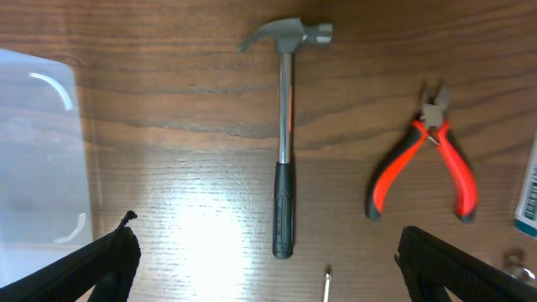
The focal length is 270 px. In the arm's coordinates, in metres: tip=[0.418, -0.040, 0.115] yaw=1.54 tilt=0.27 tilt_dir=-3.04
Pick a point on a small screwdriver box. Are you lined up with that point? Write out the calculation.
Small screwdriver box: pixel (526, 209)
Going straight down, the gripper lands at: (272, 168)
Offset right in the image ≈ 0.193 m
Offset up in the image ≈ -0.027 m
Image right, in the arm's axes = (cos(yaw), sin(yaw)) = (cos(1.54), sin(1.54)) = (0.031, 1.000)
Image up, in the arm's axes = (-sin(yaw), cos(yaw)) = (-1.000, 0.031)
Move = offset right · image right + offset up · image up = 0.193 · (0.031, 1.000) + (-0.027) · (-1.000, 0.031) = (0.033, 0.192) m
New position = tip + move = (0.418, -0.040) + (0.033, 0.192) = (0.451, 0.152) m
Length of the move = √(0.033² + 0.192²) = 0.195 m
Lined up (within 0.02 m)? 0.195 ≥ 0.02, so no
